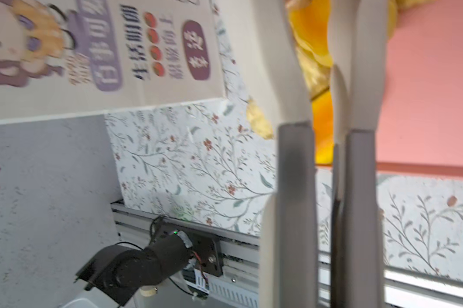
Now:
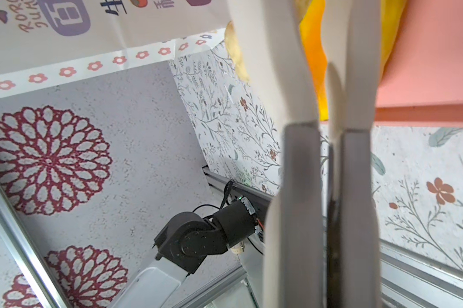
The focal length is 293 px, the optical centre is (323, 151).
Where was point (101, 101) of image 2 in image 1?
hidden
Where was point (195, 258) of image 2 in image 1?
[129, 289]
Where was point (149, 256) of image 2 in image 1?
[73, 294]
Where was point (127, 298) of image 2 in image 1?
out of view
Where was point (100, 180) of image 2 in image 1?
out of view
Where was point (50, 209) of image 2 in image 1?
out of view
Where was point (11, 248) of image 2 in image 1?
out of view
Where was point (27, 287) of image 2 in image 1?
out of view
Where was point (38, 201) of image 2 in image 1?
out of view
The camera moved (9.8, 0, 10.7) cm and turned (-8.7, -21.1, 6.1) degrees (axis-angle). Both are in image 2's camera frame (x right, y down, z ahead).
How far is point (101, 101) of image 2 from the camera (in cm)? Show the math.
Same point in image 1: hidden, so can't triangulate
Estimated depth ≈ 64.4 cm
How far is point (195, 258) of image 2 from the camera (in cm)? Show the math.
Same point in image 1: (129, 289)
Lens distortion: small, but non-square pixels can throw off triangulation
Estimated depth ≈ 44.0 cm
